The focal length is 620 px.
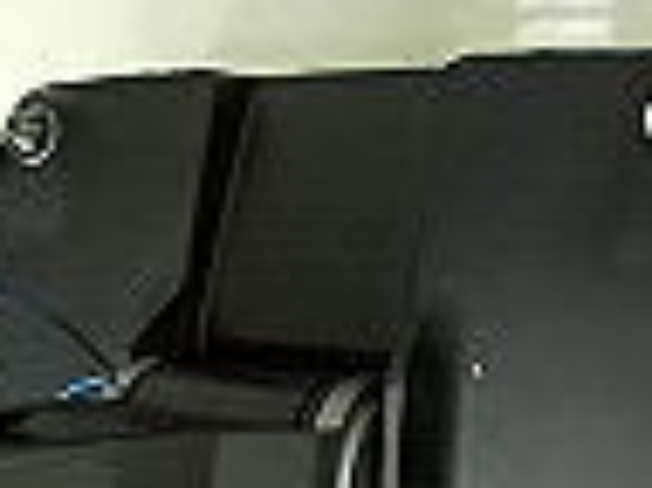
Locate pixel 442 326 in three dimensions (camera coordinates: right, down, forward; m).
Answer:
(0.078, 0.055, 0.406)

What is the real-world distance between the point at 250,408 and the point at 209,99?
279mm

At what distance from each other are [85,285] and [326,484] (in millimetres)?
306

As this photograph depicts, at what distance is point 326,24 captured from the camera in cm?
80.8

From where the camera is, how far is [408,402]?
0.404 m

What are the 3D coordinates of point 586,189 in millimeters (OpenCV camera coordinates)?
(171, -37, 387)

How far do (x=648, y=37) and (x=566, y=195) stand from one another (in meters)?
0.372

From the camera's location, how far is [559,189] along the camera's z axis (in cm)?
39.5

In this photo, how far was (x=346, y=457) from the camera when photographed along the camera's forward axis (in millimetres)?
346

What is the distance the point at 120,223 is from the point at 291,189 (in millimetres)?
145

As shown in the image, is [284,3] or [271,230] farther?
[284,3]

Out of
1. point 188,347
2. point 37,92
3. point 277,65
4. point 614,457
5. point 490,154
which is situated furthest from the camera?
point 277,65

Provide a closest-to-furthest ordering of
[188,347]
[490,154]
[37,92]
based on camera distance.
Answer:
[490,154] → [188,347] → [37,92]

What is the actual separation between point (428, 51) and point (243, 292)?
404mm

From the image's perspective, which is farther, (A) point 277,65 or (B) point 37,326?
(A) point 277,65

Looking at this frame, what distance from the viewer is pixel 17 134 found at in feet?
1.951

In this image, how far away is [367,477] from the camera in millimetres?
363

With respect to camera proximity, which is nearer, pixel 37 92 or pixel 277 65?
pixel 37 92

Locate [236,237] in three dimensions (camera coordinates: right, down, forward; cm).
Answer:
(-7.3, -0.6, 53.8)

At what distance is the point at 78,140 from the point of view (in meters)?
0.587

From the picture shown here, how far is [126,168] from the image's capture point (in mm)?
558

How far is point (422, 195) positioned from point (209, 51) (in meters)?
0.515

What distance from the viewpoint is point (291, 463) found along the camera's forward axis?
317mm
